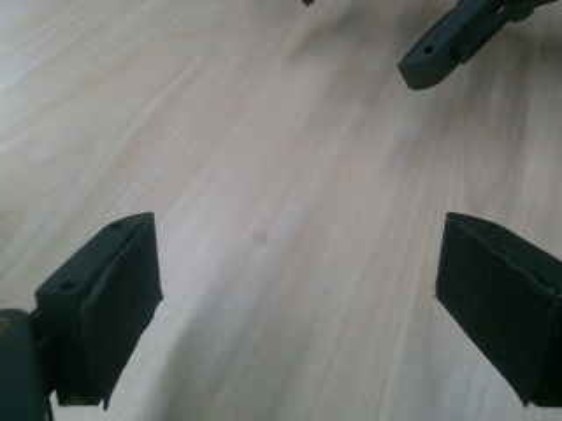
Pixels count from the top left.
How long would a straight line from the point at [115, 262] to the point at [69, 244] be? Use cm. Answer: about 8.3 cm
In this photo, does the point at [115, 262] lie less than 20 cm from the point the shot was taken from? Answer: yes
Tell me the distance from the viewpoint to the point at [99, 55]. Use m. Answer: about 0.194 m
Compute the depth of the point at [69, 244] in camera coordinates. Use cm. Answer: about 14.1 cm
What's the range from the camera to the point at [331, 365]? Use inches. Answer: about 5.3 in
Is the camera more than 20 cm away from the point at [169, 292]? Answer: no
